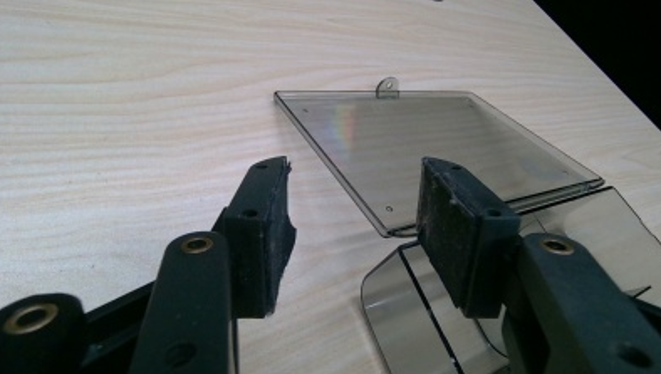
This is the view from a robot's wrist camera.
How far off is the surface at (358, 34) from whoever took this picture (inches)? Reply in plain English. Answer: It's about 12.0 inches away.
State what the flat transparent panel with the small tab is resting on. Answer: The panel is resting on a light surface with a wood-grain pattern.
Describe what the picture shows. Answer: Two black gripper fingers are open above a pale wood-grain surface where clear, smoky plastic pieces are lying.
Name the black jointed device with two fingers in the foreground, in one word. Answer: Gripper
